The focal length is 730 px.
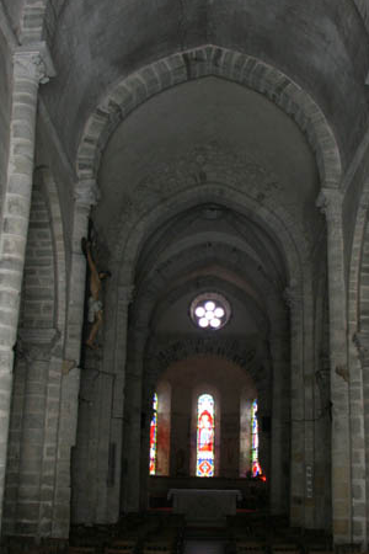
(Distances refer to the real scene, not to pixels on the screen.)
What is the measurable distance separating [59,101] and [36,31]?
2.60 m

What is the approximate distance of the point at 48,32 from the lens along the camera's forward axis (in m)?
11.2

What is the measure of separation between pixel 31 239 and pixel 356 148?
633 centimetres

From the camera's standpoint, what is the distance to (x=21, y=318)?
45.2 feet

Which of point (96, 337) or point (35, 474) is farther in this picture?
point (96, 337)

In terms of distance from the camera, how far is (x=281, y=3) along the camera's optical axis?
44.5 feet

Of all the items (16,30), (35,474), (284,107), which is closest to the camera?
(16,30)

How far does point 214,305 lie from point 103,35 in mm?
19736

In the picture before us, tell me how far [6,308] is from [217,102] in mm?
9884

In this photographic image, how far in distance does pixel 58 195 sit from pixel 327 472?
9366 mm

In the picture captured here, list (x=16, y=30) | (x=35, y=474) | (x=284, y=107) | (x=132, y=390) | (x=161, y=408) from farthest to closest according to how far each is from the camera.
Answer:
(x=161, y=408), (x=132, y=390), (x=284, y=107), (x=35, y=474), (x=16, y=30)

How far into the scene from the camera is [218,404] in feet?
117

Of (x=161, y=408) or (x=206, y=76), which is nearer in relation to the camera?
(x=206, y=76)

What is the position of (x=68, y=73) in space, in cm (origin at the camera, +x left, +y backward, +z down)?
(208, -1315, -366)

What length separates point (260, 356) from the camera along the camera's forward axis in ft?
103

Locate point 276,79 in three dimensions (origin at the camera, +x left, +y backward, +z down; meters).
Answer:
(-1.98, -15.67, -4.27)

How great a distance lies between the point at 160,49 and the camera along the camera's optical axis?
15.4 metres

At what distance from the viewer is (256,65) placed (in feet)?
51.8

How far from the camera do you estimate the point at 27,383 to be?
13.5 meters

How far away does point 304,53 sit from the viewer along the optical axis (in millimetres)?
14320

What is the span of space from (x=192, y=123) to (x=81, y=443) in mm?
8419

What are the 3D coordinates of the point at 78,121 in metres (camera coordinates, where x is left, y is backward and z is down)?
(2.11, -14.50, -3.08)
